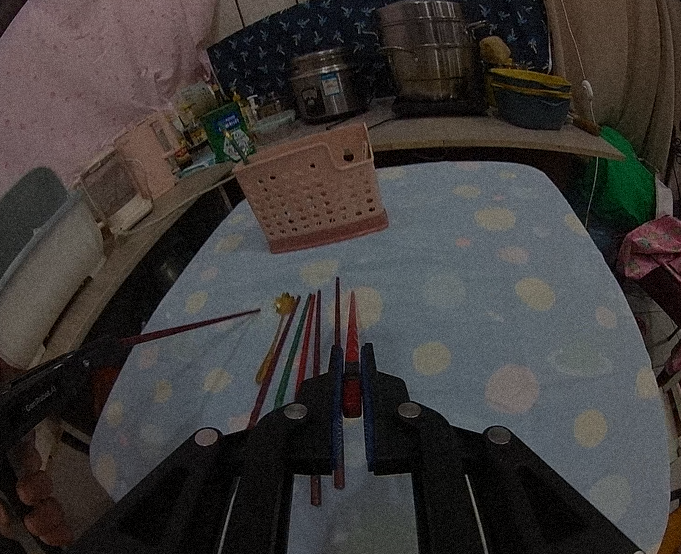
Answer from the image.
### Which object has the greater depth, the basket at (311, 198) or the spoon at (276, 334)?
the basket

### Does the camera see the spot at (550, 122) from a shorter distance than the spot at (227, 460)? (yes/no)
no

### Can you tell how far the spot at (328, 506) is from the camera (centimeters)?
17.2 cm

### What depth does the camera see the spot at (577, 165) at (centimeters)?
59.3 cm

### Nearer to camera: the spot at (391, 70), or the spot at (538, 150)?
the spot at (538, 150)

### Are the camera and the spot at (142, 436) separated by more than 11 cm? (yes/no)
yes

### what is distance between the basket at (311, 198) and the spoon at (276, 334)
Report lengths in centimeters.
18.3 cm

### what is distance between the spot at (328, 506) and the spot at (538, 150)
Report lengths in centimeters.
79.2 cm

